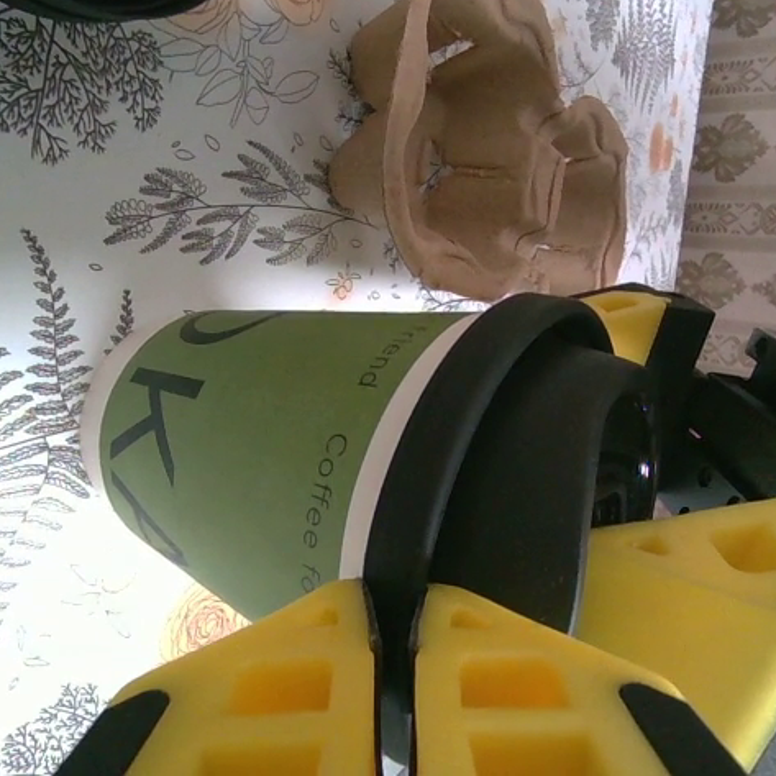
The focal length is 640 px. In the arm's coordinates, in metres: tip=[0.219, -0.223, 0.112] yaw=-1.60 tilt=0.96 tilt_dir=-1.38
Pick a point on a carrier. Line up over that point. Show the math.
Carrier: pixel (489, 153)
Going straight down, the gripper lands at: (292, 574)
Error right in the picture ~ 0.175 m
Error up in the picture ~ 0.076 m
Picture right, in the arm's axes = (cos(yaw), sin(yaw)) = (cos(-1.60), sin(-1.60)) = (-0.029, -1.000)
Picture up, in the arm's axes = (-sin(yaw), cos(yaw)) = (1.000, -0.029)
Move = error right * picture right + error up * picture up = 0.175 * (-0.029, -1.000) + 0.076 * (1.000, -0.029) = (0.071, -0.177) m
New position = tip + move = (0.219, -0.223) + (0.071, -0.177) = (0.290, -0.400) m
Length of the move = sqrt(0.071**2 + (-0.177)**2) = 0.191 m
Lined up already (within 0.02 m)? 0.191 >= 0.02, so no
